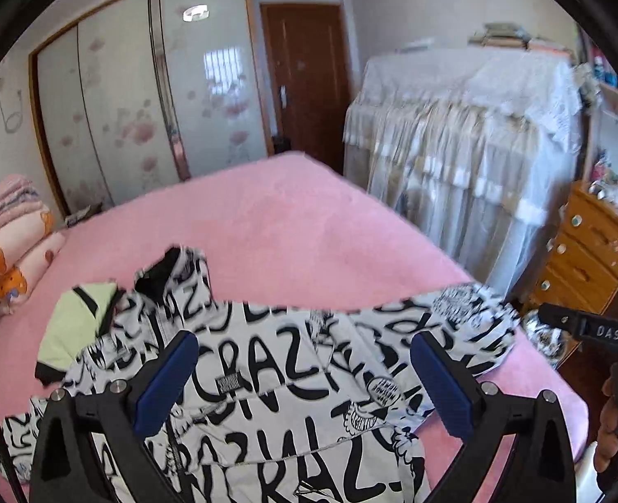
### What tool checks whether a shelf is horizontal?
A spirit level

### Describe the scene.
This is a bedroom with clothing spread out on a large flat surface. A tall wardrobe and a door stand at the back, and a lace-trimmed cover drapes over something on the right. Dark gripper jaws with blue pads reach in from the bottom of the view.

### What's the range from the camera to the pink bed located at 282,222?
77.0 centimeters

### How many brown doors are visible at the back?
One

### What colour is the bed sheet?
The bed sheet is pink.

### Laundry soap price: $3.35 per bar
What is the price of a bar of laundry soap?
$3.35 per bar

